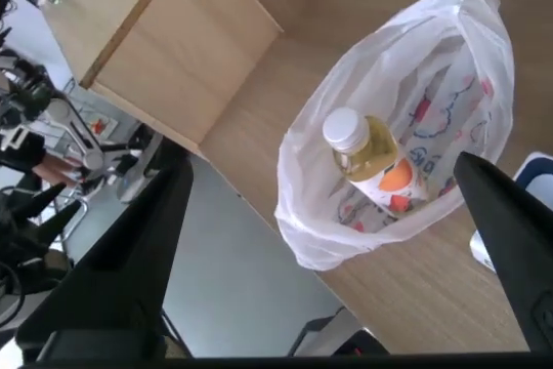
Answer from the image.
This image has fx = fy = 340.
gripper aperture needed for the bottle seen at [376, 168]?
about 5.8cm
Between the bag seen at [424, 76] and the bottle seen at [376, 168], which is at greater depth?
the bag
